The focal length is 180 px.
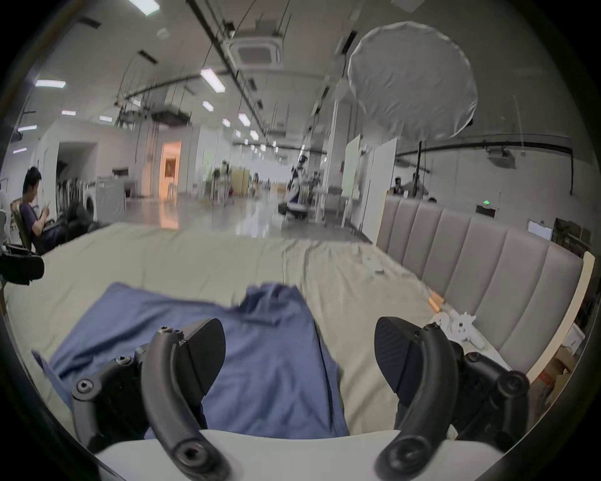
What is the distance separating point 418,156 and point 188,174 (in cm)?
736.3

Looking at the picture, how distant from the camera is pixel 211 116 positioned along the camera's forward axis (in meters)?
5.62

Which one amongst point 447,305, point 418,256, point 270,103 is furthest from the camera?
point 270,103

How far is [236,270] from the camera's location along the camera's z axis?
0.62 metres

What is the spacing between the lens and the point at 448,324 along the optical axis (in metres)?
0.35

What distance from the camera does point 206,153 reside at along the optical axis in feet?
19.84

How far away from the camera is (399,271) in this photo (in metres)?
0.75

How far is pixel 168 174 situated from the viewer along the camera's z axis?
221.90 inches

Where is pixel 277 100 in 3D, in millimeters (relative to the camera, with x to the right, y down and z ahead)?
(-951, -5816, 5883)

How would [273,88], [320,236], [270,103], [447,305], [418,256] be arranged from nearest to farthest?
[447,305] < [418,256] < [320,236] < [273,88] < [270,103]

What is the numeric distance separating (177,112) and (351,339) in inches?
313.72

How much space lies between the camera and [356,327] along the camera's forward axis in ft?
1.35

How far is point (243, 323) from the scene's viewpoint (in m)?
0.38

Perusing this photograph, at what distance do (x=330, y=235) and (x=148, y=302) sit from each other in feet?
10.25

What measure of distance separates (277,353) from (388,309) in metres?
0.36

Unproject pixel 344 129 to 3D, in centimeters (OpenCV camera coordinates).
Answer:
(152.2, -382.6, 525.3)

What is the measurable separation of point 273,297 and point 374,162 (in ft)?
11.40

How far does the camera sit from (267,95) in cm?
565.8

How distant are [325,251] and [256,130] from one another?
25.220 ft

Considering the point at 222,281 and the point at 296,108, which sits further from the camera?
the point at 296,108

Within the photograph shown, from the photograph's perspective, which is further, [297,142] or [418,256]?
[297,142]

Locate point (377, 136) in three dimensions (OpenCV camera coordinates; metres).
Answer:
(2.868, -3.886, 5.493)

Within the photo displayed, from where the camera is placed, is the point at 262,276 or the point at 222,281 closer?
the point at 222,281
